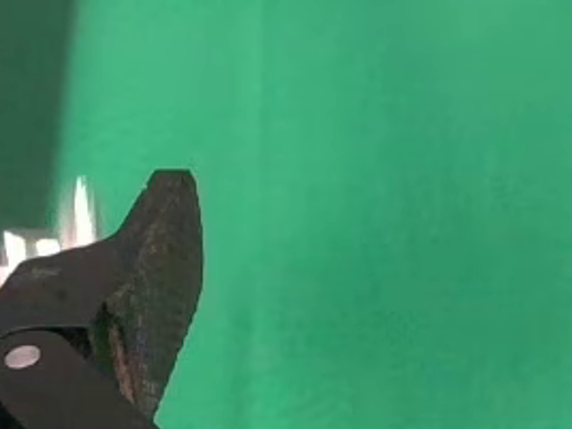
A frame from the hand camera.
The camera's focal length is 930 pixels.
How much depth separates pixel <462, 327> from pixel <363, 30>? In inches, please. Answer in a sentence.
Measured from the camera, pixel <363, 30> sits behind pixel <462, 327> by 2.5 in.
If I'm looking through this camera, how far away is pixel <440, 156>? In inches, please. Answer in a sentence.
Pixel <440, 156> has a depth from the camera of 16.9 in.
Could you estimate how far pixel <259, 415> is from the camera? In inches, please. Answer in a sentence.
From where the picture was taken, pixel <259, 415> is about 15.2 in away.
How far off is pixel <92, 229> from whoever took this picture? In inches, please. Answer in a sentence.
The distance between the lens and pixel <92, 229> is 16.6 in.
Depth of pixel <385, 167> from the viewer? In inches, please. Answer in a sentence.
The range from the camera to pixel <385, 167> is 16.9 in.
camera to pixel <321, 304> distance pls
In inches, please. Answer in a sentence.
The distance between the lens and pixel <321, 304> is 15.9 in.
